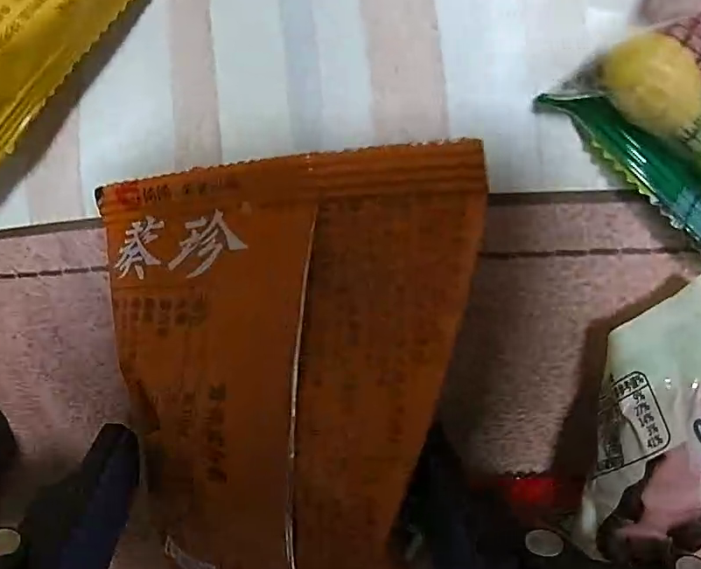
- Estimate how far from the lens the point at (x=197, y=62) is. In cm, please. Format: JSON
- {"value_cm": 9.8}
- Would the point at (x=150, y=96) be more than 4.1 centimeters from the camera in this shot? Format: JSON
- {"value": true}
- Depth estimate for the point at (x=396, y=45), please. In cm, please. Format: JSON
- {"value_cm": 9.5}
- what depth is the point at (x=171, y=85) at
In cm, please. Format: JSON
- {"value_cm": 10.0}
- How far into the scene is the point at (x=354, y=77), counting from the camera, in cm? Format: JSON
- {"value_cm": 9.7}
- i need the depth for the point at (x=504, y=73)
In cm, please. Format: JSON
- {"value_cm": 9.4}
